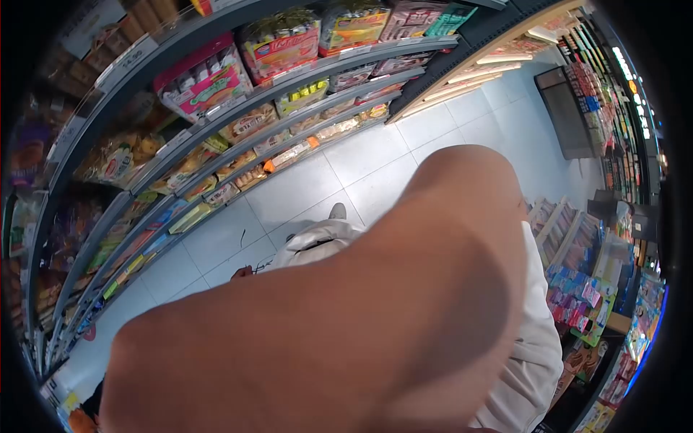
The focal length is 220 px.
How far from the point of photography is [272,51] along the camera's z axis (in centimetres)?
32.4

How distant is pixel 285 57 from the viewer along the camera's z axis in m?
0.382

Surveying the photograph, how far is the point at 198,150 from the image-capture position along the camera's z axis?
0.536 metres

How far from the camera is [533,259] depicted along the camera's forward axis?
14.5 centimetres

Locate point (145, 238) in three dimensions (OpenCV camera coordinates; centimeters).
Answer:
(-101.2, 5.2, 86.2)

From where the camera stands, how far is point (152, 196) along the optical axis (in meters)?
0.632

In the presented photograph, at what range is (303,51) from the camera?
37.2cm

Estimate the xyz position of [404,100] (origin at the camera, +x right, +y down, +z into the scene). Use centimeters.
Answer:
(41.0, -76.5, 111.8)

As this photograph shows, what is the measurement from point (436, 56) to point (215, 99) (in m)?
0.909

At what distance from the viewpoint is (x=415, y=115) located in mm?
1531

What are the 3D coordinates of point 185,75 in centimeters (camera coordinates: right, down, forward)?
(-27.8, -28.3, 26.5)

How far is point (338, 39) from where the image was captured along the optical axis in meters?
0.391

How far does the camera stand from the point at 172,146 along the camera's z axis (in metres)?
0.407
